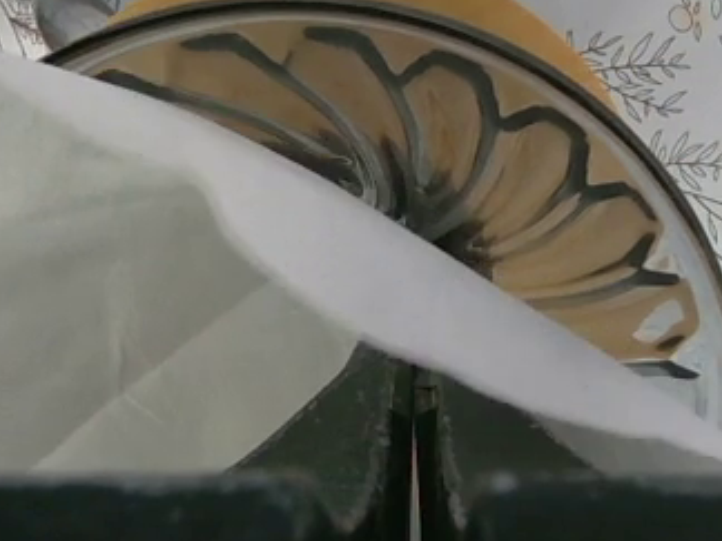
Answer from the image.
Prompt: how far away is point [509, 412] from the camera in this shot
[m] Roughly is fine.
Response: 0.09 m

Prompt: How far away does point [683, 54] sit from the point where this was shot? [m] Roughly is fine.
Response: 0.25 m

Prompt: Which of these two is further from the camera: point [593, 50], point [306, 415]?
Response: point [593, 50]

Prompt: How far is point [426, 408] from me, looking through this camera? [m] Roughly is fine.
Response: 0.10 m

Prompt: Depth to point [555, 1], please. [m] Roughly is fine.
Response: 0.24 m

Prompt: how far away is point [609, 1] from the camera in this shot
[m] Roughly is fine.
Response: 0.24 m

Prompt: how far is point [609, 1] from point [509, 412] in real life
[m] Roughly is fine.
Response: 0.19 m

